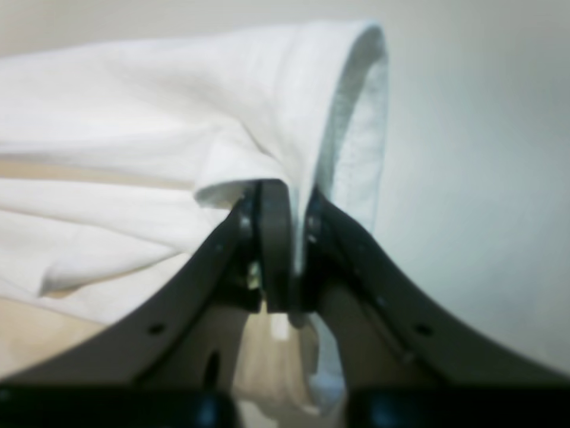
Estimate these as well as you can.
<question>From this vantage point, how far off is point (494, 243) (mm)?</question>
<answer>193</answer>
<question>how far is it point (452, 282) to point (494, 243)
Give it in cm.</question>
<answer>3.6</answer>
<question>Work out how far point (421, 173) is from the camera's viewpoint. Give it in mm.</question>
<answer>204</answer>
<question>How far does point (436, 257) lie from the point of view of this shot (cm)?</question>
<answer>19.8</answer>
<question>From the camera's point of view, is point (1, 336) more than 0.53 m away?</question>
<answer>No.</answer>
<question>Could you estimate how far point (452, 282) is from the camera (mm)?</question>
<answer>195</answer>
